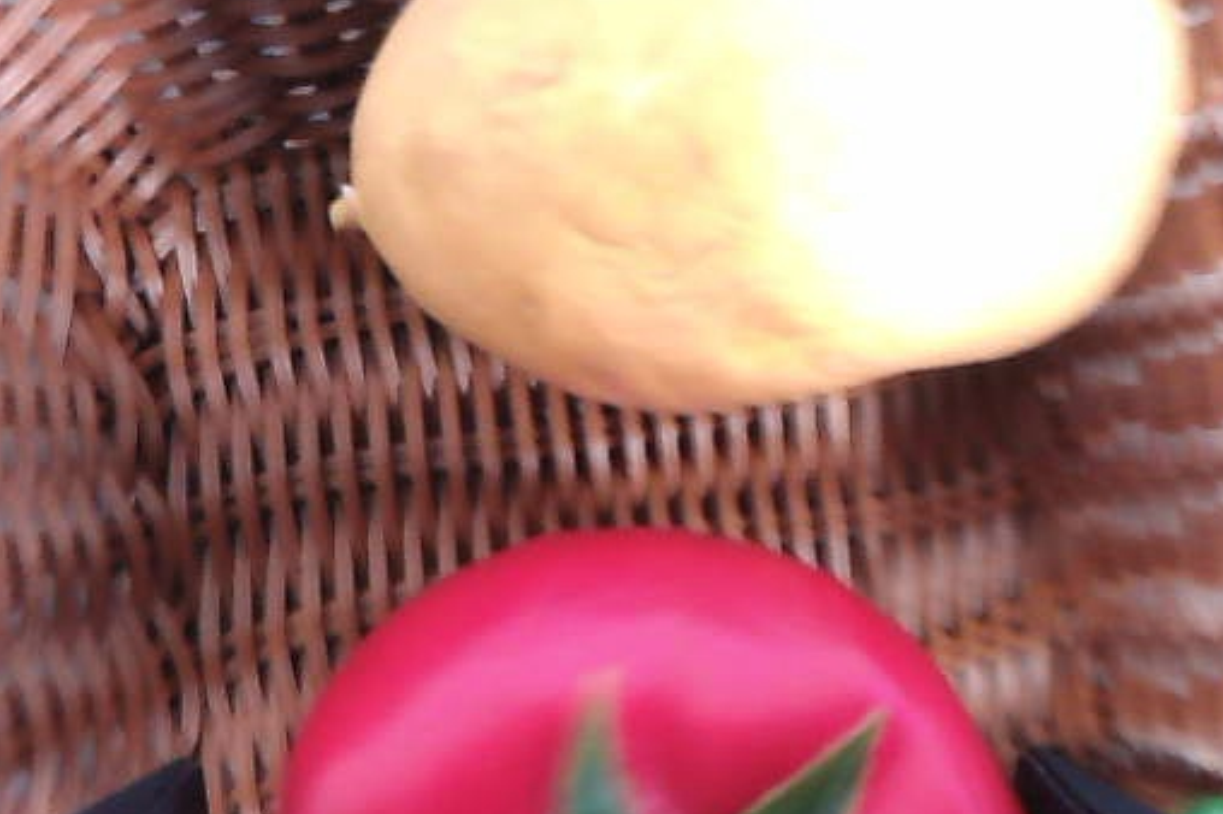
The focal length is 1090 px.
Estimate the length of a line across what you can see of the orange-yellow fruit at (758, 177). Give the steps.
Real size ≈ 9.3 cm
Opposite edges: (352, 177), (1168, 177)
Apparent size = 1168 − 352 = 816 px
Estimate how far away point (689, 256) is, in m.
0.108
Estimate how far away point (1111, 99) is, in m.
0.114
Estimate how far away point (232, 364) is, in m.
0.168
